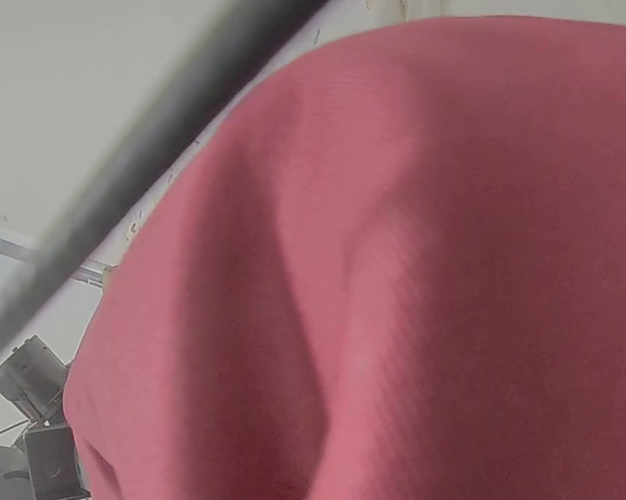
From the look of it, the spot at <42, 493> is 16.6 cm from the camera.
The spot at <47, 498> is at a depth of 16.6 cm.
Of the spot at <14, 466> and the spot at <43, 225>, nearest the camera position is the spot at <14, 466>.
The actual distance between the spot at <14, 466> and the spot at <47, 498> is close to 12.9 cm.
Taking depth into account, the spot at <43, 225> and the spot at <42, 493> are 245.5 cm apart.
